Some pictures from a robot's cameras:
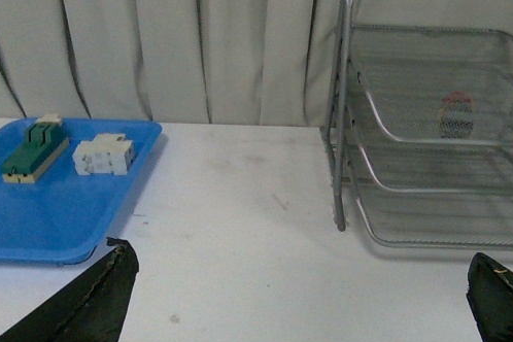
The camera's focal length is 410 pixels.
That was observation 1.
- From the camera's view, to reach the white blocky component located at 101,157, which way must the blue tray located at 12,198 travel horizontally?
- Right.
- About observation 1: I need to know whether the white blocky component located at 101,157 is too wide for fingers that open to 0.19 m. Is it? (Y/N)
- N.
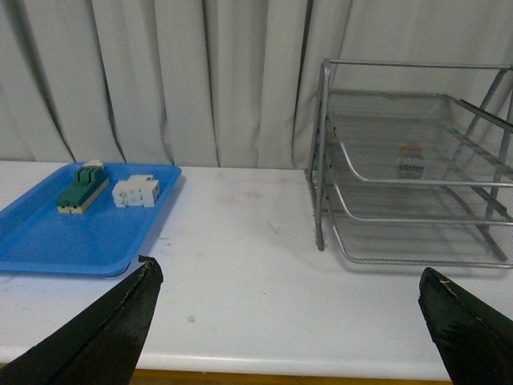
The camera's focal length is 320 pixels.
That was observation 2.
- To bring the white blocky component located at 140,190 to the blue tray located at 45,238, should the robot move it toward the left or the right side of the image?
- Left.
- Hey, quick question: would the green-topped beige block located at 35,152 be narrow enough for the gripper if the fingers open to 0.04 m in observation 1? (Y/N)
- N.
